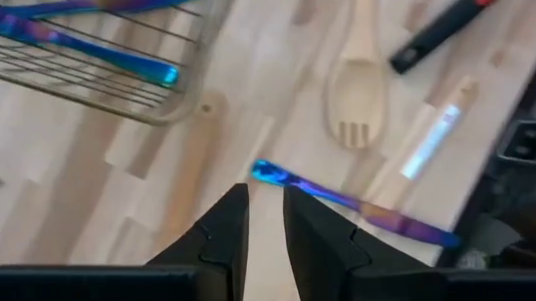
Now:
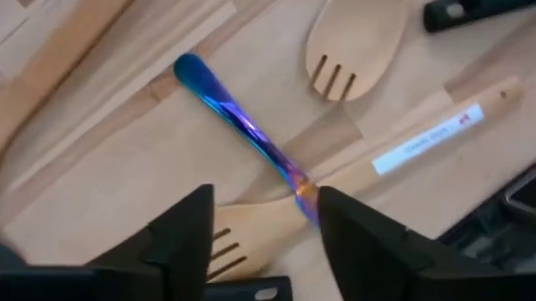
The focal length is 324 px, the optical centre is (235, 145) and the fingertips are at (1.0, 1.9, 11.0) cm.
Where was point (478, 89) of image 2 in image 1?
[447, 93]
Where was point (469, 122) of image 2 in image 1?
[452, 118]
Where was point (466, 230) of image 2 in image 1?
[483, 183]
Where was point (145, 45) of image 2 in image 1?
[227, 168]
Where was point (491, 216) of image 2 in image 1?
[495, 169]
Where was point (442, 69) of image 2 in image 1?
[418, 91]
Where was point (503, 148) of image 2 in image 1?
[482, 122]
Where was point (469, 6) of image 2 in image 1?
[417, 48]
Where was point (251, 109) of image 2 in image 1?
[310, 175]
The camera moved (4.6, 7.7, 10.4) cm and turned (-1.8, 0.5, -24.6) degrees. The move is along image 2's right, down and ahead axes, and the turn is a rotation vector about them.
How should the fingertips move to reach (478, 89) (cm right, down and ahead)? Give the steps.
Match in image 1: (447, 93)
Lens distortion: small
Without the rotation = (447, 93) rotated by (1.8, -0.5, 24.6) degrees = (448, 175)
Parallax in y = 175 - 89 = 86 px
Pixels from centre = 175 - 145 = 30 px
Depth = (focal length * move down - pixels from centre * move ahead) / parallax = (324 * 7.7 - 30 * 10.4) / 86 = (2494.8 - 312) / 86 = 2182.8 / 86 = 25.4 cm
Right of the camera ~ 19.3 cm
Down from the camera ~ -4.5 cm
Offset = (right, down, depth) - fingertips = (19.3, -4.5, 25.4) - (1.0, 1.9, 11.0) = (18.3, -6.4, 14.4) cm
Between the fingers? no
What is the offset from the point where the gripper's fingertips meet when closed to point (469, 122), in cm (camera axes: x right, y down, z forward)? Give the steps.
Match in image 1: (452, 118)
Lens distortion: small
Without the rotation = (452, 118) rotated by (1.8, -0.5, 24.6) degrees = (441, 200)
Parallax in y = 200 - 122 = 78 px
Pixels from centre = 200 - 145 = 55 px
Depth = (focal length * move down - pixels from centre * move ahead) / parallax = (324 * 7.7 - 55 * 10.4) / 78 = (2494.8 - 572) / 78 = 1922.8 / 78 = 24.7 cm
Right of the camera ~ 18.1 cm
Down from the camera ~ -1.8 cm
Offset = (right, down, depth) - fingertips = (18.1, -1.8, 24.7) - (1.0, 1.9, 11.0) = (17.1, -3.7, 13.7) cm
Between the fingers? no
